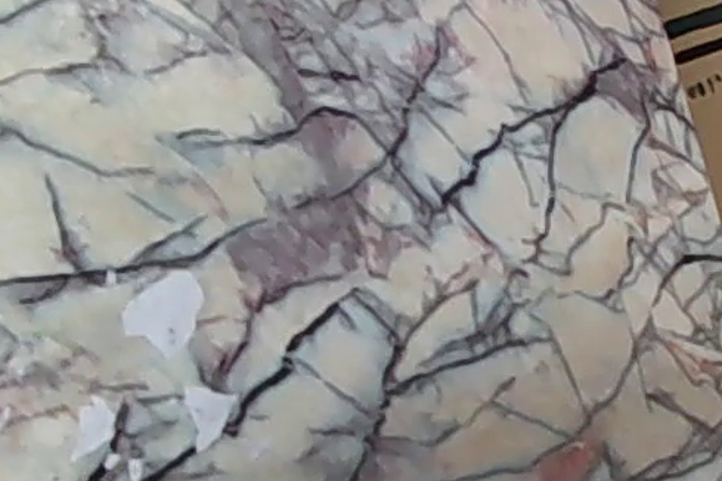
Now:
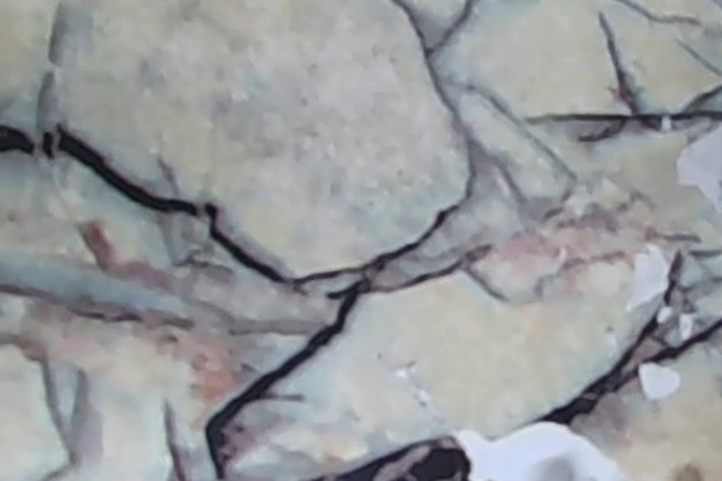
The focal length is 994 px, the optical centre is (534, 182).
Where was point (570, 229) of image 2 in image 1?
[12, 388]
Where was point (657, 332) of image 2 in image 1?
[105, 478]
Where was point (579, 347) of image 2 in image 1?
out of view
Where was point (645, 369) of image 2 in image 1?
out of view
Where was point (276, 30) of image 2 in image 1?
out of view
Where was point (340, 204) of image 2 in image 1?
out of view
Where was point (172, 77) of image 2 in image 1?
out of view
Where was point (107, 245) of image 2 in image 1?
out of view
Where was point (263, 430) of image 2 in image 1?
out of view
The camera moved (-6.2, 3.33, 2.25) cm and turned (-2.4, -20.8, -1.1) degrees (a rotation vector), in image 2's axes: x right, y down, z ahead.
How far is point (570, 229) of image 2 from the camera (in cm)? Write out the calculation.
Same point in image 1: (12, 388)
Lens distortion: too large to triangulate
Depth: about 26.8 cm
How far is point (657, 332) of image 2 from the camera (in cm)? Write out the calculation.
Same point in image 1: (105, 478)
Lens distortion: too large to triangulate
Depth: about 27.9 cm
